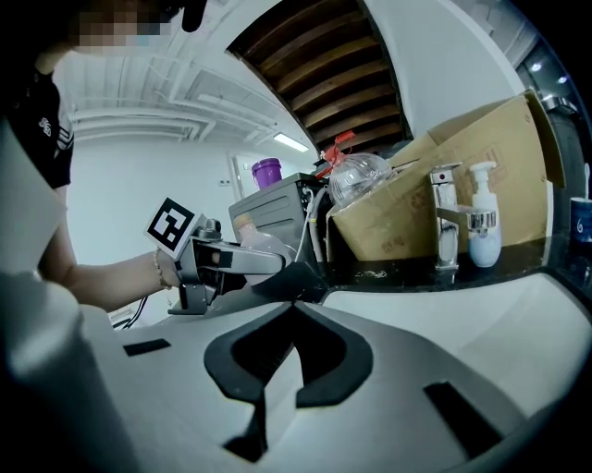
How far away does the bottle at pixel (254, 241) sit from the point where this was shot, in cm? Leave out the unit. 19.9
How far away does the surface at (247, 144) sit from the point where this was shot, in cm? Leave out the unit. 246.6
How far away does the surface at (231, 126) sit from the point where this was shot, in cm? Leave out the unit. 197.8
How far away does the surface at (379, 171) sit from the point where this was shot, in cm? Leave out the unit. 37.3
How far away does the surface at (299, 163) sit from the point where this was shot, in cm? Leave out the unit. 380.3
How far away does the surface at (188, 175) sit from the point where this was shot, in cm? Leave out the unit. 161.9
